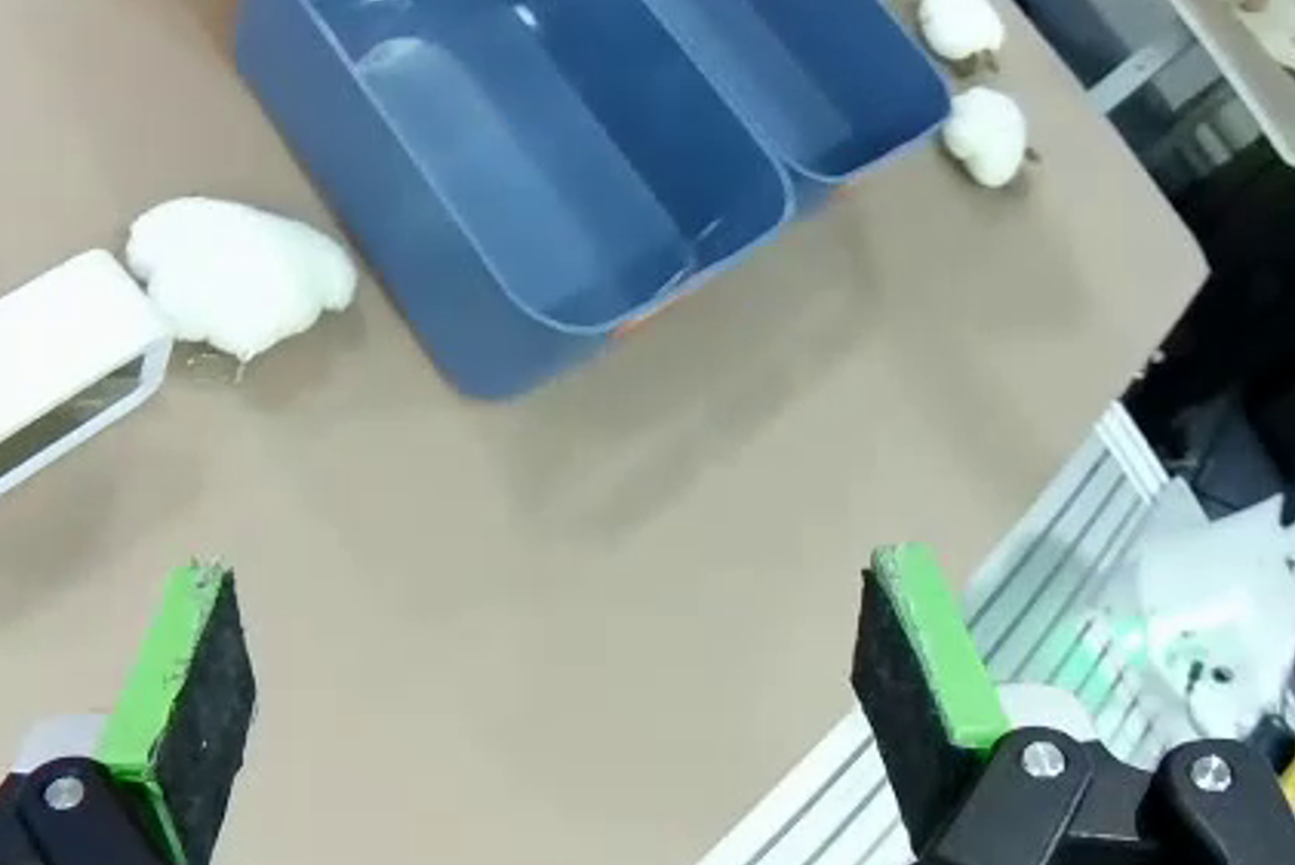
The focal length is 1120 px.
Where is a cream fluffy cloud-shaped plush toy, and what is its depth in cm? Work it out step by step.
Pixel: (238, 278)
Edge pixels: (126, 249), (339, 310)
Size in the image = √((339 - 126)² + (310 - 249)²) = 222 px
Physical size ≈ 10.5 cm
Distance = focal length × physical size / size in the image = 1120 × 10.5 / 222 = 53.0 cm
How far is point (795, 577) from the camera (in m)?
0.586
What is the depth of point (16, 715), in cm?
38.7
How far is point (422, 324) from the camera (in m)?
0.538
